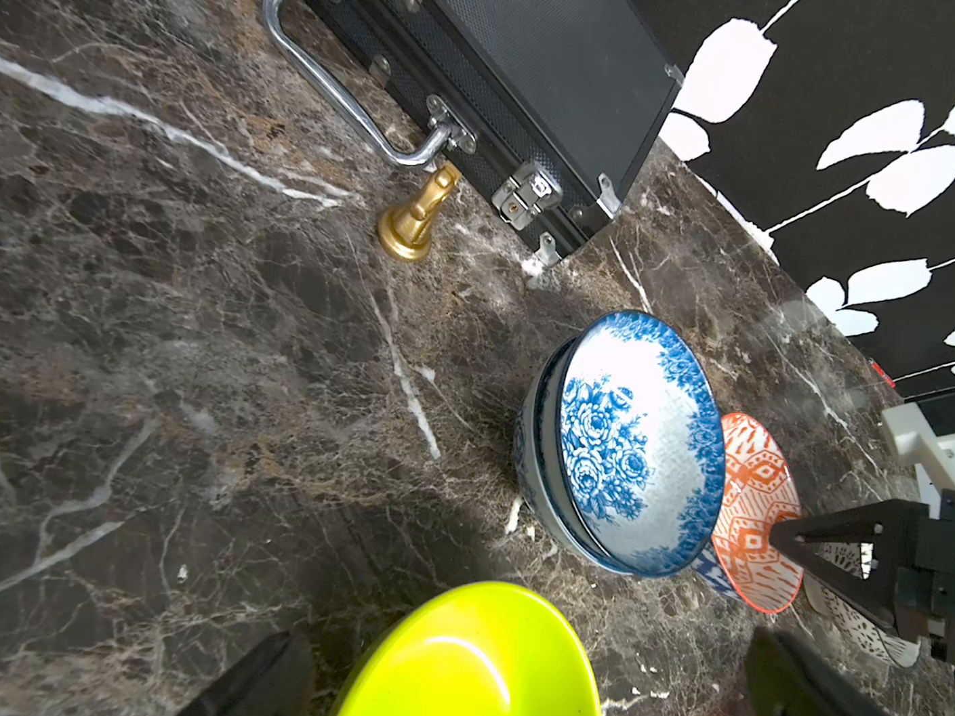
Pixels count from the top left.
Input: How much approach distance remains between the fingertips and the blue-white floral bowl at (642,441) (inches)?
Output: Around 6.6 inches to go.
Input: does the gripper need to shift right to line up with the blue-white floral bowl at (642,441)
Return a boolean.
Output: True
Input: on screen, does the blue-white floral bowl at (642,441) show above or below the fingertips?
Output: The blue-white floral bowl at (642,441) appears above the fingertips in the photo.
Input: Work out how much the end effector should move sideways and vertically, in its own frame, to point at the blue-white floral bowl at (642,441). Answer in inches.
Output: It's 2.7 inches to the right and 2.3 inches down.
